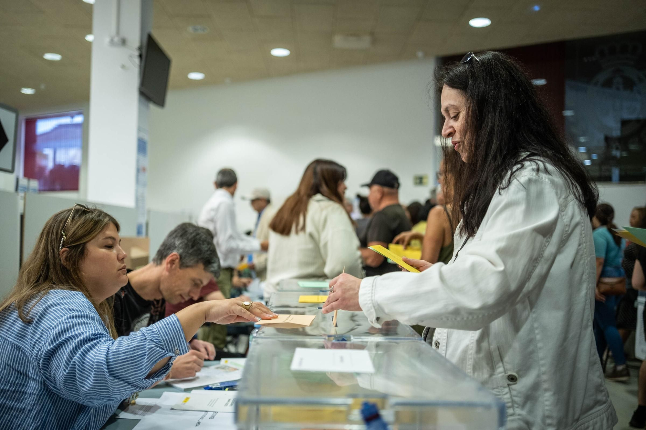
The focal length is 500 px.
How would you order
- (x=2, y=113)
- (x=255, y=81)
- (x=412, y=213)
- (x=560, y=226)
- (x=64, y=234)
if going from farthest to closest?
(x=255, y=81) > (x=412, y=213) > (x=2, y=113) > (x=64, y=234) > (x=560, y=226)

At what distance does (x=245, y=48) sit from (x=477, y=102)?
5338 millimetres

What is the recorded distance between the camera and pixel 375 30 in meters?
5.60

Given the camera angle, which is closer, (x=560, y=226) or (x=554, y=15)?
(x=560, y=226)

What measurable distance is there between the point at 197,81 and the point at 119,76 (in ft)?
11.6

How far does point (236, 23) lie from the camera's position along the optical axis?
17.2ft

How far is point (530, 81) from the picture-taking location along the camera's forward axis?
4.00 ft

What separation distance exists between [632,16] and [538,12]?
3.81 ft

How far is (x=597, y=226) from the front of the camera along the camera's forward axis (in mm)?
4359

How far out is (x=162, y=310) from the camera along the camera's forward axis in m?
2.22

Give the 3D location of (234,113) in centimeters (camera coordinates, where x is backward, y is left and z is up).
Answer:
(-767, 137, 158)

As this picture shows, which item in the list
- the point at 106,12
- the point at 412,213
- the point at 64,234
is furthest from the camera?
the point at 412,213

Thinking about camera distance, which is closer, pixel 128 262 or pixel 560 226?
pixel 560 226

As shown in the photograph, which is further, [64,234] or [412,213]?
[412,213]

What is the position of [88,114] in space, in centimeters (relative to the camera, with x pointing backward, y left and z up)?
(-440, 208, 89)

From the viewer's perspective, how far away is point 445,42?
5.99 metres

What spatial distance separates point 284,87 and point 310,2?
107 inches

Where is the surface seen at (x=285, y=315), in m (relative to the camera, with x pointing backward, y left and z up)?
(-1.30, 0.10, -0.26)

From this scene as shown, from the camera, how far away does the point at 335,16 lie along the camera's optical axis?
5.10 meters

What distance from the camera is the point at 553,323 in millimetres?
1042

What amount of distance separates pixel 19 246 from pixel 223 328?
189 cm

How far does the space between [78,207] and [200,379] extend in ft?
2.58

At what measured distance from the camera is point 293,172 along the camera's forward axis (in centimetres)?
752
